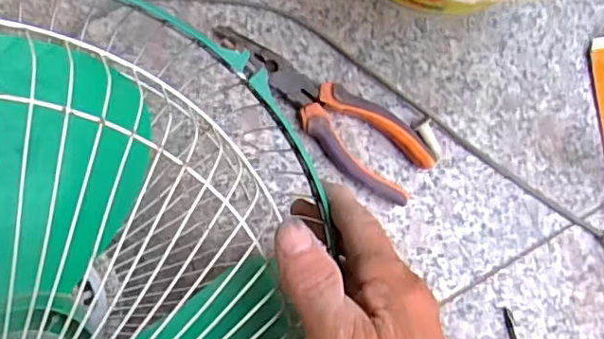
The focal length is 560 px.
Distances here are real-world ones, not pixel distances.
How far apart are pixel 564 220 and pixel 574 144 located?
6.0cm

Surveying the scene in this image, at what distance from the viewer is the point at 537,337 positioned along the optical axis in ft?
1.430

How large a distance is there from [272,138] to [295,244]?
0.182 m

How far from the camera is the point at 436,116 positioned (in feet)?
1.392

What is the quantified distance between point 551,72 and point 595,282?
0.170 m

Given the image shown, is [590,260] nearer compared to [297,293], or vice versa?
[297,293]

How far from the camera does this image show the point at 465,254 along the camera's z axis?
16.88 inches

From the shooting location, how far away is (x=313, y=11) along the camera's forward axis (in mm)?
410

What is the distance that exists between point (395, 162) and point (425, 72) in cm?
7.2

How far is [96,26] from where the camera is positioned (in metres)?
0.392

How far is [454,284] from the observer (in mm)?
429

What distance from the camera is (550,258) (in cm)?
43.6

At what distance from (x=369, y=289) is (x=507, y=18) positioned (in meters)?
0.281

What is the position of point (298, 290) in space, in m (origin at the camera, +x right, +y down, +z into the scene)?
(-0.001, 0.050, 0.232)

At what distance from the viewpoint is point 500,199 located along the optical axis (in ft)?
1.412

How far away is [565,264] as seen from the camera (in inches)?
17.25

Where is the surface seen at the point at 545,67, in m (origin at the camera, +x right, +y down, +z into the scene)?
(0.190, -0.079, 0.431)

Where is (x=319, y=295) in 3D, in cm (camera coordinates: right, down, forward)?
(0.7, 5.2, 22.9)

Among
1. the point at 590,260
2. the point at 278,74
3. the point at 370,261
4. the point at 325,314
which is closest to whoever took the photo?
the point at 325,314

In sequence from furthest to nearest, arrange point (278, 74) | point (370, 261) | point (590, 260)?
point (590, 260) → point (278, 74) → point (370, 261)

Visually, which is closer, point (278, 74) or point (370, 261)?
point (370, 261)

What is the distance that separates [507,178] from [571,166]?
54 millimetres
